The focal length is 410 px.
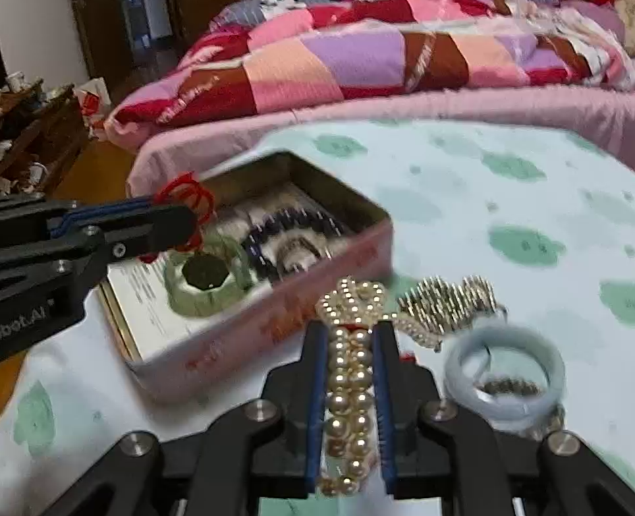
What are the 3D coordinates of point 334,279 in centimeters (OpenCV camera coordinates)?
(1.1, 1.4, 26.1)

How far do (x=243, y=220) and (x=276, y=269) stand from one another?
79 mm

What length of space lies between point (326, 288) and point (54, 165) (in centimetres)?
212.3

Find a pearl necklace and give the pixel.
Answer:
(348, 395)

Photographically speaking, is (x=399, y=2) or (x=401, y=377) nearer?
(x=401, y=377)

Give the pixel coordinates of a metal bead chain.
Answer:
(450,299)

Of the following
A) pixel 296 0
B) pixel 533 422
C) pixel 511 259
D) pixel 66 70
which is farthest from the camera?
pixel 66 70

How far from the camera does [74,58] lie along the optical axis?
2.532 metres

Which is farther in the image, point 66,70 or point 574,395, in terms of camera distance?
point 66,70

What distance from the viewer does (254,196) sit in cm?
37.7

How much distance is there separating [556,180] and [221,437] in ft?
1.290

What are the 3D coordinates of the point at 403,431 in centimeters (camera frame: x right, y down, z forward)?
(1.7, 3.6, 7.6)

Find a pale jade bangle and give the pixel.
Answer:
(509, 368)

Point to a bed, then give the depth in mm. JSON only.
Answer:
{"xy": [423, 72], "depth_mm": 914}

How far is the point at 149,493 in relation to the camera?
6.2cm

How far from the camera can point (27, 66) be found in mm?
1907

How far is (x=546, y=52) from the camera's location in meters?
0.982

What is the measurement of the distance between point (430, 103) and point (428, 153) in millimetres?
586

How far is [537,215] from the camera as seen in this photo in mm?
319

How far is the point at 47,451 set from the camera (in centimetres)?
19.2

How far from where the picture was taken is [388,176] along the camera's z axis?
0.389 m
